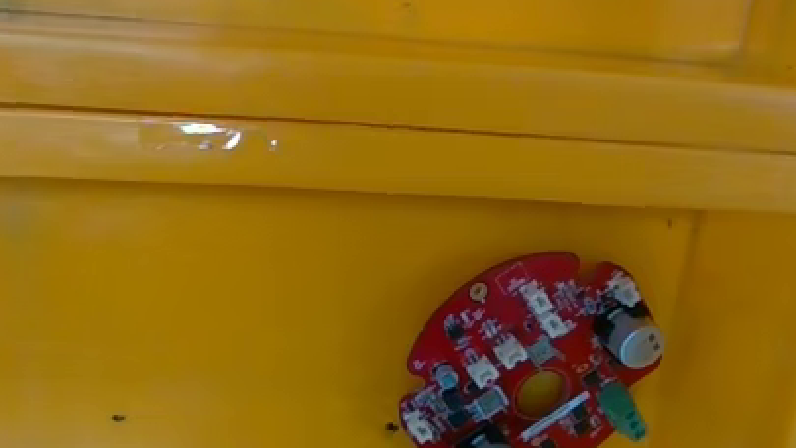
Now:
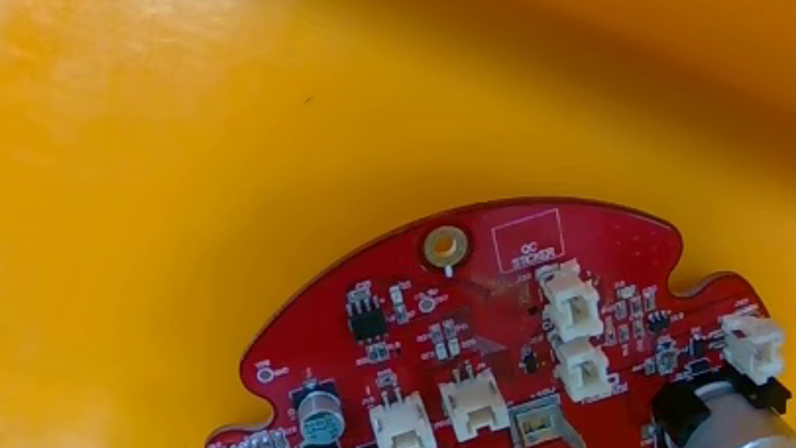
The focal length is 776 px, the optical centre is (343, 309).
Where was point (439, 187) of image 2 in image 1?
[467, 262]
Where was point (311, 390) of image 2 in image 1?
[438, 366]
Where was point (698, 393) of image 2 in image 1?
[609, 318]
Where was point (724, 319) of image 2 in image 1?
[609, 282]
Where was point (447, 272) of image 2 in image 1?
[482, 301]
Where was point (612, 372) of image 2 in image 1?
[566, 320]
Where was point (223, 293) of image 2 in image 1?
[385, 336]
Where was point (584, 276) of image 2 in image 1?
[539, 286]
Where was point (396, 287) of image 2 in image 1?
[463, 313]
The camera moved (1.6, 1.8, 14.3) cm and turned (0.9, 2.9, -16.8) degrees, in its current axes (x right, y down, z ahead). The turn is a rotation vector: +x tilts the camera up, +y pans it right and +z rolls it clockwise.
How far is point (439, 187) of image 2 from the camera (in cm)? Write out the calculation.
Same point in image 1: (467, 262)
Lens distortion: small
Without the rotation = (467, 262) rotated by (-0.9, -2.9, 16.8) degrees = (434, 306)
Parallax in y = 306 - 187 = 119 px
Pixels from centre = 306 - 309 = -3 px
Depth = (focal length * move down - pixels from centre * move ahead) / parallax = (776 * 1.8 - (-3) * 14.3) / 119 = (1396.8 - (-42.9)) / 119 = 1439.7 / 119 = 12.1 cm
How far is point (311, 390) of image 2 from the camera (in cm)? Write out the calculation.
Same point in image 1: (438, 366)
Lens distortion: small
Without the rotation = (438, 366) rotated by (-0.9, -2.9, 16.8) degrees = (377, 397)
Parallax in x = 377 - 311 = 66 px
Pixels from centre = 377 - 343 = 34 px
Depth = (focal length * move right - pixels from centre * move ahead) / parallax = (776 * 1.6 - 34 * 14.3) / 66 = (1241.6 - 486.2) / 66 = 755.4 / 66 = 11.4 cm
